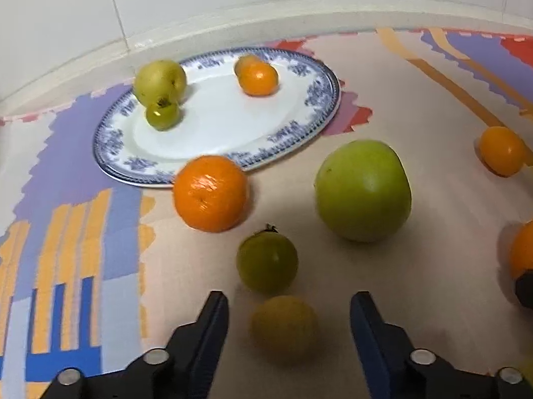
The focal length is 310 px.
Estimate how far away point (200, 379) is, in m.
0.075
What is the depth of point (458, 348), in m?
0.117
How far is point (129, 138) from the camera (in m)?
0.230
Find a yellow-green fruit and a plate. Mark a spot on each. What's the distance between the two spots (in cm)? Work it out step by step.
Yellow-green fruit: at (282, 324), depth ~ 11.3 cm
Plate: at (237, 126), depth ~ 22.8 cm
Gap across the image ~ 11.7 cm
Depth gap = 22.8 - 11.3 = 11.5 cm
Distance = sqrt(gap across the image**2 + depth gap**2) = sqrt(11.7**2 + 11.5**2) = 16.4 cm
